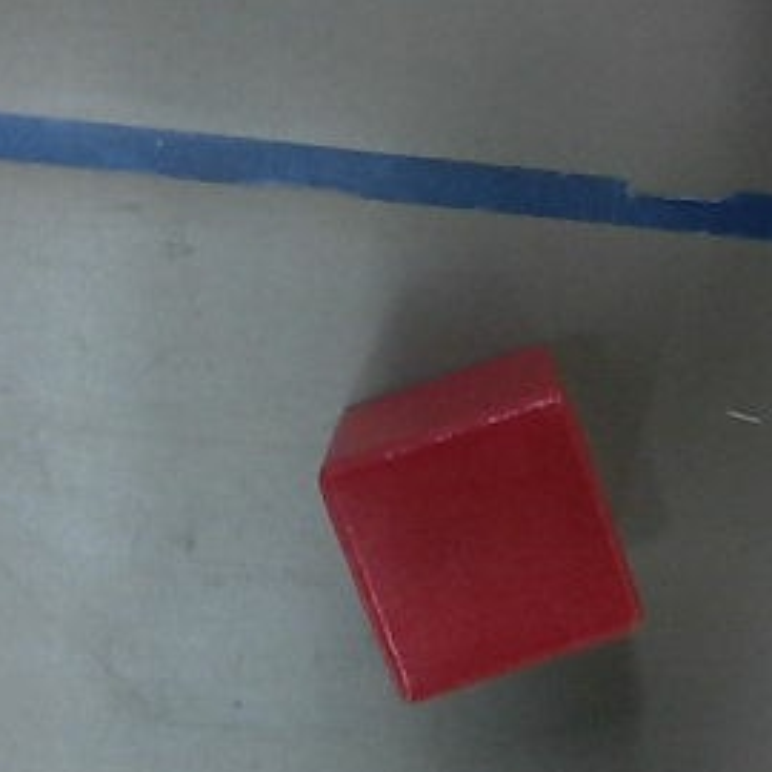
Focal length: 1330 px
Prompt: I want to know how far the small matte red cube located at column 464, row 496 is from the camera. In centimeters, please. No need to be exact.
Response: 24 cm.

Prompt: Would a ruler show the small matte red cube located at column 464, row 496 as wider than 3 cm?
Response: Yes.

